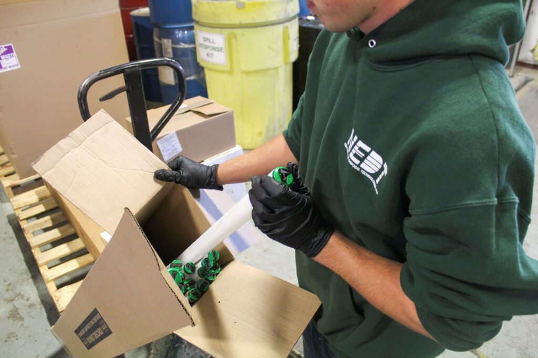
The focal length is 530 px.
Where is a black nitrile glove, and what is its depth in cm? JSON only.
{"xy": [288, 216], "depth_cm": 108.8}
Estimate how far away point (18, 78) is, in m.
2.142
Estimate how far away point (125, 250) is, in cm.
101.4
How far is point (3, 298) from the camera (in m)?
2.050
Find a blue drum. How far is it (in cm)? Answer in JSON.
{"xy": [146, 52], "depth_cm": 329.8}
